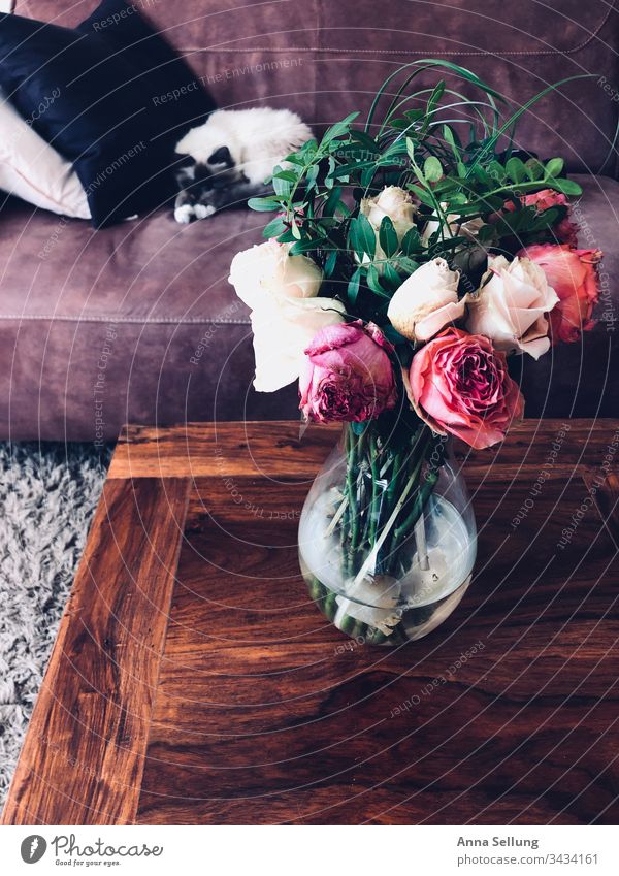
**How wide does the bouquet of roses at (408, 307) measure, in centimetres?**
Somewhere near 29.2 centimetres.

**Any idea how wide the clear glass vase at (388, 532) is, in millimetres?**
Somewhere near 164 millimetres.

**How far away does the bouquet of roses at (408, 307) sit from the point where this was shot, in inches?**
Maybe 32.6 inches.

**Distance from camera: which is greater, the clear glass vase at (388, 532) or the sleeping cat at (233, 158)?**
The sleeping cat lies farther out.

